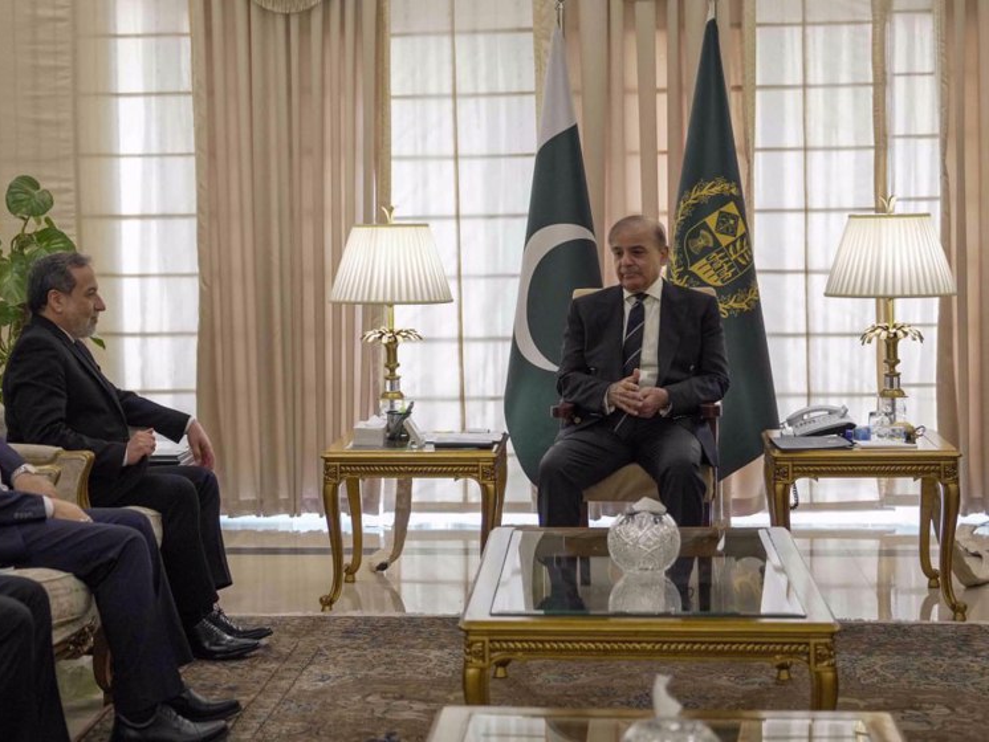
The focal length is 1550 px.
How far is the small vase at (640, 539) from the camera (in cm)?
425.8
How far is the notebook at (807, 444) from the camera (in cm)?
587.1
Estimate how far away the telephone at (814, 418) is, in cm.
609.0
